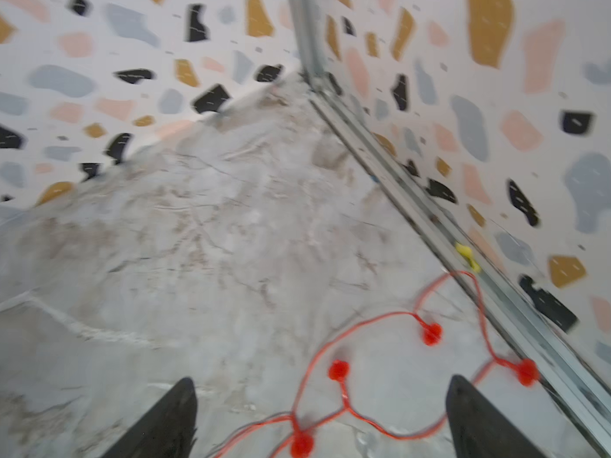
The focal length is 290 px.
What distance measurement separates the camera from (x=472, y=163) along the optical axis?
27.8 centimetres

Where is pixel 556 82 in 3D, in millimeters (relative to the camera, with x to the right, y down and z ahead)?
(163, -88, 178)

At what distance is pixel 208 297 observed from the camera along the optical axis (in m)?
0.315

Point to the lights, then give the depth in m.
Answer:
(338,370), 0.254 m

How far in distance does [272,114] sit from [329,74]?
13.1cm

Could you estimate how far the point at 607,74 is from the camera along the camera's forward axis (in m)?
0.153

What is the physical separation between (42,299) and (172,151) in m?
0.223

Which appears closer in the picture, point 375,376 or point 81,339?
point 375,376

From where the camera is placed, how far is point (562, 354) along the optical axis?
0.258m

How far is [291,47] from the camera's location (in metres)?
0.460

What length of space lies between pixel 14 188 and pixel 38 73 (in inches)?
6.60

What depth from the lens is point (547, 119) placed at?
19.4cm

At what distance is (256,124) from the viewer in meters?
0.422

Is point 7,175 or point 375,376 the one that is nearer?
point 375,376

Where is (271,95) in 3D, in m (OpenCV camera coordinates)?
(-0.049, -0.189, 0.445)

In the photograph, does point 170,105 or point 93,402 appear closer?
point 93,402

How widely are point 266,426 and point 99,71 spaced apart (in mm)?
424

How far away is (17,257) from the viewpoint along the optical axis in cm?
39.1
